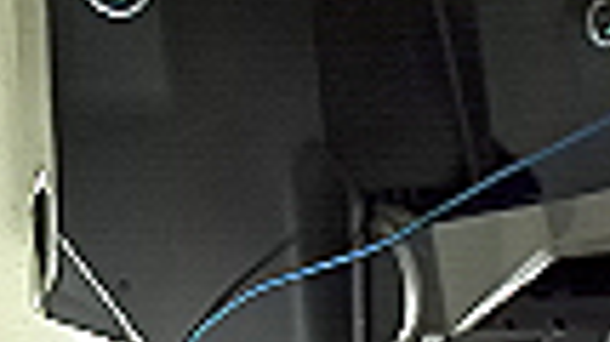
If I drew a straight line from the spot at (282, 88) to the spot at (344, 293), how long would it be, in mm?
178 mm
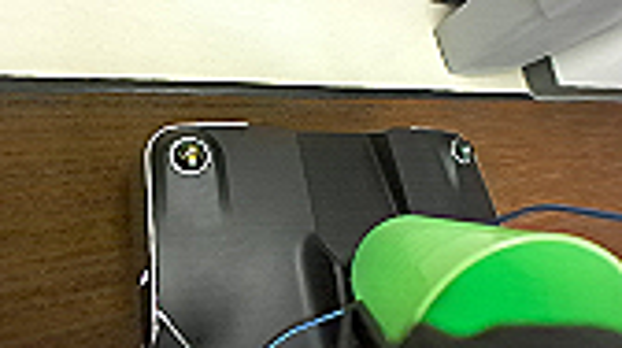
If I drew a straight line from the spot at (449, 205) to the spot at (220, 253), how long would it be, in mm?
439 mm
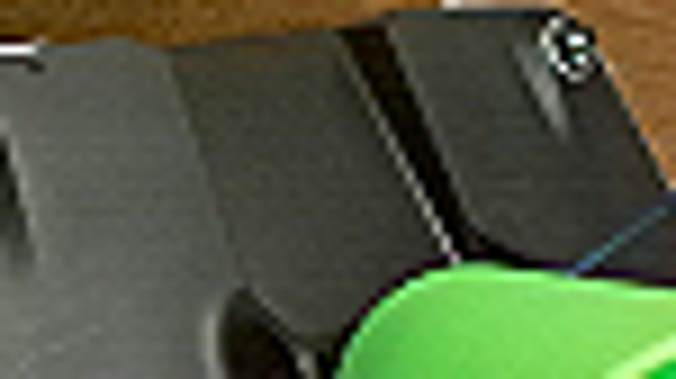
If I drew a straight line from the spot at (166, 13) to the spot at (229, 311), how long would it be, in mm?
334 mm
